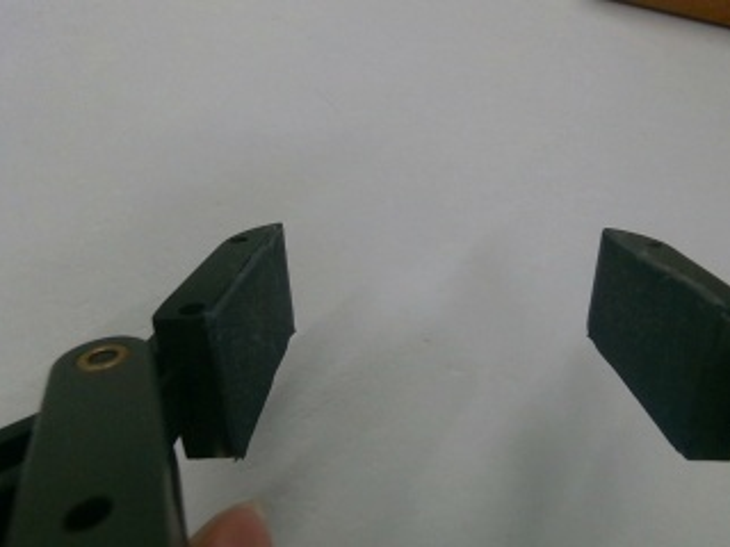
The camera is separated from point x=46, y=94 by 161 mm.
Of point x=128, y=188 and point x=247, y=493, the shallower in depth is point x=247, y=493.
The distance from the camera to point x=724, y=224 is 155 mm.
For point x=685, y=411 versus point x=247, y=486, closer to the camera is point x=685, y=411.
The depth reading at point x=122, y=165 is 150 mm.
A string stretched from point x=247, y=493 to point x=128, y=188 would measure 91 mm.
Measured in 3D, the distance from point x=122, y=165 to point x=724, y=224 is 191 mm.
